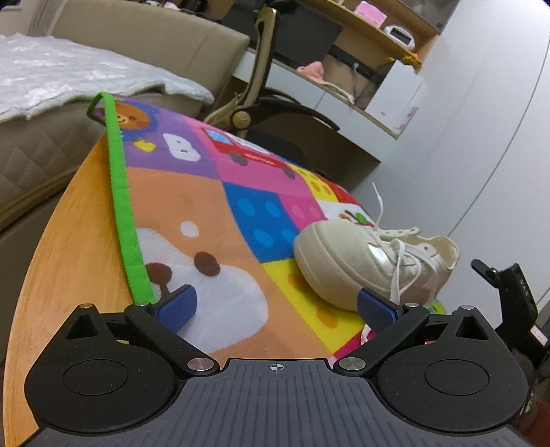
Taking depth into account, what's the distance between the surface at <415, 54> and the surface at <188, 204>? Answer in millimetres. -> ~1825 mm
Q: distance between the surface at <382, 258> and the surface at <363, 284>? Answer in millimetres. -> ~30 mm
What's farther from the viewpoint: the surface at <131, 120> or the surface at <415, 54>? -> The surface at <415, 54>
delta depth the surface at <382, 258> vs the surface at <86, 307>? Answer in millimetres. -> ~130 mm
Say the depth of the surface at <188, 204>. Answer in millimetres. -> ~214 mm
